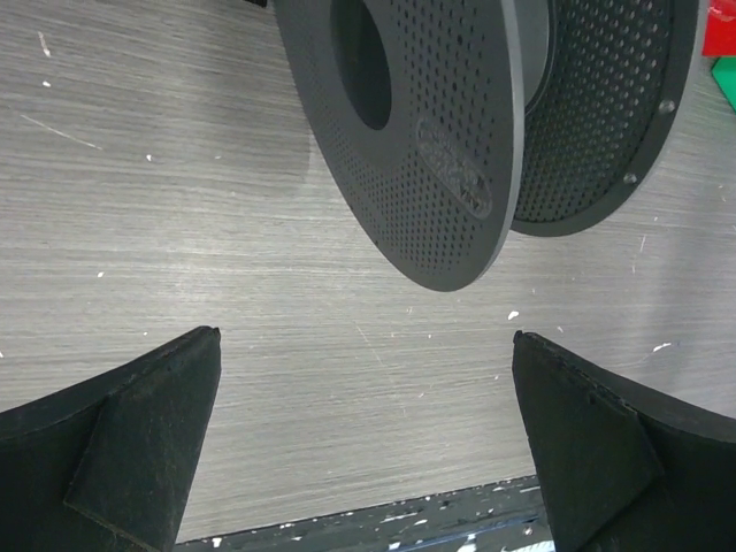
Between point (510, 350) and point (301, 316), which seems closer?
point (301, 316)

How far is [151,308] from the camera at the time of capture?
305 mm

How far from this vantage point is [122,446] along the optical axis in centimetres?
9.2

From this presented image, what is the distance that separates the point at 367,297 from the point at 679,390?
1.513 feet

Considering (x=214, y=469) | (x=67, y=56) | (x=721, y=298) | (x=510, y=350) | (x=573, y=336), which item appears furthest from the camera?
(x=721, y=298)

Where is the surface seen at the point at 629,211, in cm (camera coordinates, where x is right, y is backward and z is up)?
(23.7, -44.5, 5.9)

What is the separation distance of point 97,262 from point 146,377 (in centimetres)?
21.2

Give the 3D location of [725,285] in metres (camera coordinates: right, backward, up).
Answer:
(0.404, -0.552, -0.011)

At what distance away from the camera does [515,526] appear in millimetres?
551

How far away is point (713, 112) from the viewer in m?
0.442

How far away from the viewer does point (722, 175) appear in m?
0.479

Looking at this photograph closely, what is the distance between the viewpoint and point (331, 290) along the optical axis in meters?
0.351

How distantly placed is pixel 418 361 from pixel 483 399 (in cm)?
9.3

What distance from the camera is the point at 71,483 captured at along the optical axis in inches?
3.01

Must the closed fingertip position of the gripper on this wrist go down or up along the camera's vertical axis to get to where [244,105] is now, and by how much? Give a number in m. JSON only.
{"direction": "up", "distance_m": 0.116}

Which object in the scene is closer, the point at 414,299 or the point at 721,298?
the point at 414,299

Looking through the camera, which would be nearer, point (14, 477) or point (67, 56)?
point (14, 477)

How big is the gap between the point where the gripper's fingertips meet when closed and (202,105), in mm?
192

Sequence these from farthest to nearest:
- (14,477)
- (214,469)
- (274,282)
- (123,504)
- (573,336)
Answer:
(573,336)
(214,469)
(274,282)
(123,504)
(14,477)

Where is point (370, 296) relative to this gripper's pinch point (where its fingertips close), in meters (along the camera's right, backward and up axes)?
(0.003, -0.216, 0.004)

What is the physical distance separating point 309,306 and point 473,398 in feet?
0.632

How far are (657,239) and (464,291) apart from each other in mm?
221

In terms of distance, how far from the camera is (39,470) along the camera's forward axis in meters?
0.069

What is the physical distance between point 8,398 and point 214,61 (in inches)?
8.98

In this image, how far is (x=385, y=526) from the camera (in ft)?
1.528

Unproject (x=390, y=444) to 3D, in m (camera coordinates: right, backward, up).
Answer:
(0.020, -0.430, -0.146)

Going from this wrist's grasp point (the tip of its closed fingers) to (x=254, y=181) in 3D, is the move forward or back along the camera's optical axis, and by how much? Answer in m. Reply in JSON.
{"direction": "forward", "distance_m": 0.152}
